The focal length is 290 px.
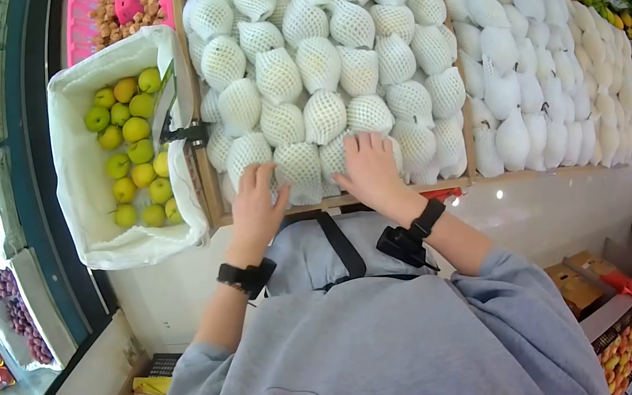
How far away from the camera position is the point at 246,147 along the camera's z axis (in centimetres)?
46.6

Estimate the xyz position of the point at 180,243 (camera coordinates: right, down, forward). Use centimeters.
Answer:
(-25.3, 8.2, 49.7)

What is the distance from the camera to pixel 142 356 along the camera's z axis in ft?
4.32

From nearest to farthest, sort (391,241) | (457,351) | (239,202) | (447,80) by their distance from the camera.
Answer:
(457,351), (391,241), (239,202), (447,80)

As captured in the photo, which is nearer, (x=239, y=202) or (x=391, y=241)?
(x=391, y=241)

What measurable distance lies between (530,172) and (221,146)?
76.4 centimetres

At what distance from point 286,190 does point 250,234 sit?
93 mm

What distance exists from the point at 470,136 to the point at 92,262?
864 millimetres

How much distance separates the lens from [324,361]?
0.21 meters

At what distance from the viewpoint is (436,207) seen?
36.6cm

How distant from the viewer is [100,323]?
102.4 cm

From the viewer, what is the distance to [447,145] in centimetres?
50.7

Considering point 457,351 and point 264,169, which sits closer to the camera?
point 457,351

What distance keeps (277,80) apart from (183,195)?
9.97 inches

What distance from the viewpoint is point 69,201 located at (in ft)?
1.46

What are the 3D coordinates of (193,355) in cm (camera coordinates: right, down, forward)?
(-15.8, 20.3, 31.2)

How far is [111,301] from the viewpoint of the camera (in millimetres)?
1172

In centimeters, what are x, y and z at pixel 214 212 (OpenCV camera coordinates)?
(-20.0, 2.6, 55.0)

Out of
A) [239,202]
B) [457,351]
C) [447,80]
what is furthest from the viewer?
[447,80]

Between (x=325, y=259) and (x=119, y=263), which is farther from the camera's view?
(x=119, y=263)

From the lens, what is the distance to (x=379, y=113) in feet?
1.51

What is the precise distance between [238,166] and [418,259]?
0.31m

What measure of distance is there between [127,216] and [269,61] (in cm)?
52.5
